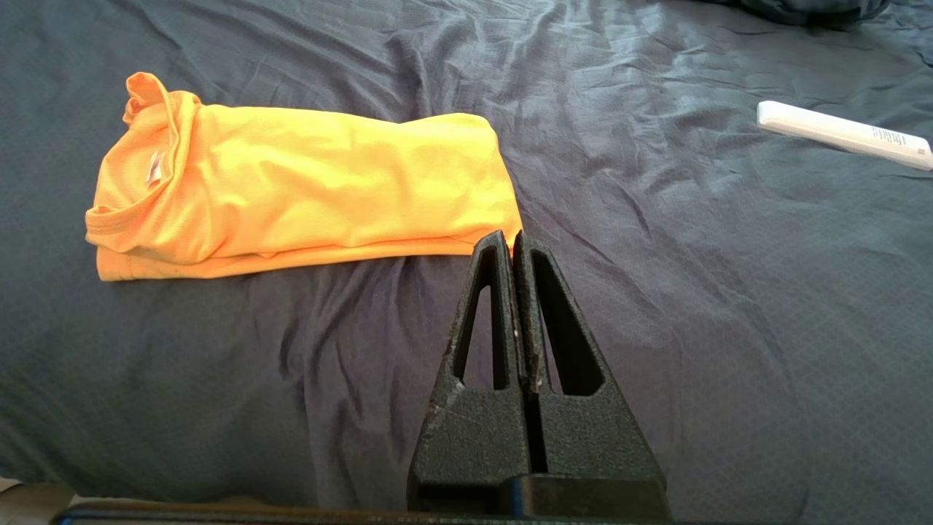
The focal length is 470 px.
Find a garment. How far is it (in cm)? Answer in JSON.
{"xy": [306, 192], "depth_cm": 32.4}
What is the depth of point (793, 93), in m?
0.589
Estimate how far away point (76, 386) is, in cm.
32.1
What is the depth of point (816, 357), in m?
0.318
